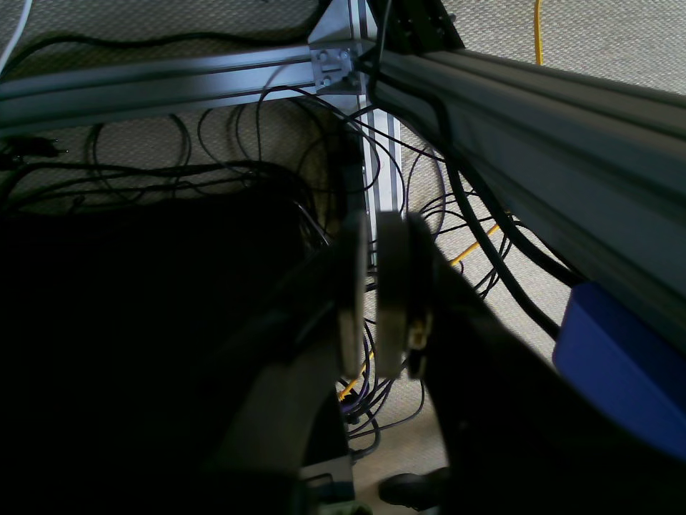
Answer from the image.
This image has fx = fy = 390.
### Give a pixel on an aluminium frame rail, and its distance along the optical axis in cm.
<130, 86>, 47.5 centimetres

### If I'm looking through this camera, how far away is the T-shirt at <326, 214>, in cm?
No T-shirt in view

